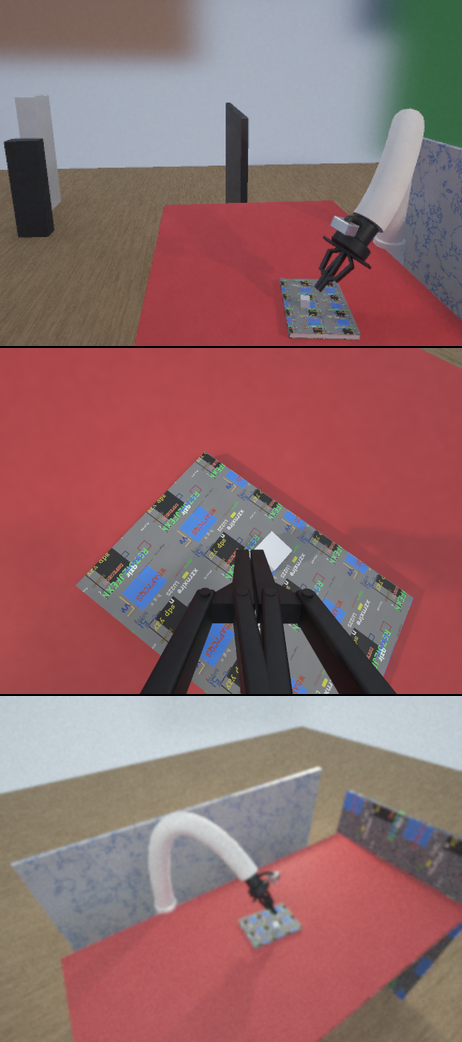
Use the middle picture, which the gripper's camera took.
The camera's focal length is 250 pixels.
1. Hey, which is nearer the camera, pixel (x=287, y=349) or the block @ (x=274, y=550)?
The block @ (x=274, y=550).
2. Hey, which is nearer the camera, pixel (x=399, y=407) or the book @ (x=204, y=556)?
The book @ (x=204, y=556).
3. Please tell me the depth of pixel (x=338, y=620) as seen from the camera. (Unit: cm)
18.0 cm.
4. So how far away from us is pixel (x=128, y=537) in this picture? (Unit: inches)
7.1 in.
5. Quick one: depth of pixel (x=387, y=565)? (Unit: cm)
21.4 cm.
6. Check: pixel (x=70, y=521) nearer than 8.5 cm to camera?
No.
